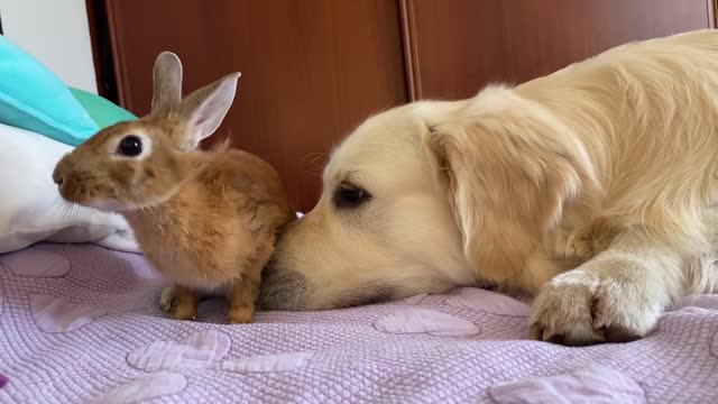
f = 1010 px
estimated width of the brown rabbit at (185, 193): 9.8 cm
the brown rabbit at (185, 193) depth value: 73.0 cm
